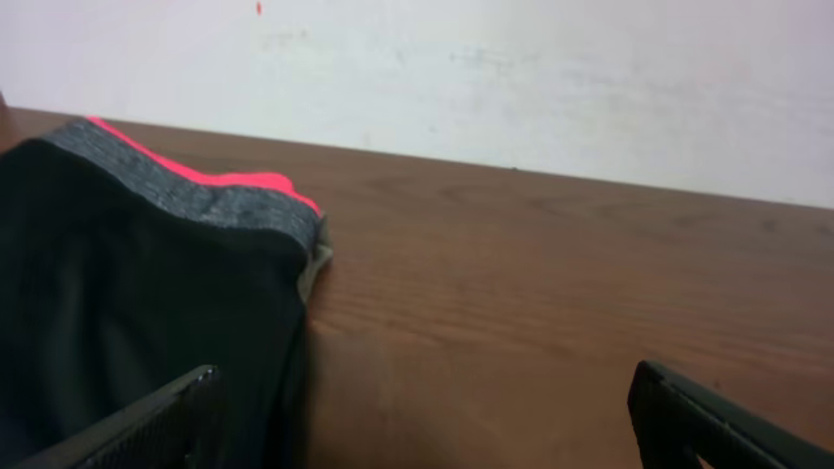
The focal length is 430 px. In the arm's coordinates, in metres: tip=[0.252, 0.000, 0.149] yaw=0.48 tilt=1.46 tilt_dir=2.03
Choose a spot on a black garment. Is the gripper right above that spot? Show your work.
Black garment: at (149, 293)
Going straight down, the gripper lands: below the image
Gap right in the image ~ -0.120 m
Gap up in the image ~ 0.093 m
Image right, in the arm's axes = (cos(yaw), sin(yaw)) = (cos(0.48), sin(0.48)) = (0.887, 0.462)
Image up, in the arm's axes = (-sin(yaw), cos(yaw)) = (-0.462, 0.887)
Move = gap right * image right + gap up * image up = -0.120 * (0.887, 0.462) + 0.093 * (-0.462, 0.887) = (-0.149, 0.027) m
New position = tip + move = (0.252, 0.000) + (-0.149, 0.027) = (0.103, 0.027) m
Distance to move = sqrt((-0.149)**2 + 0.027**2) = 0.151 m
Lined up (within 0.02 m)? 0.151 >= 0.02, so no
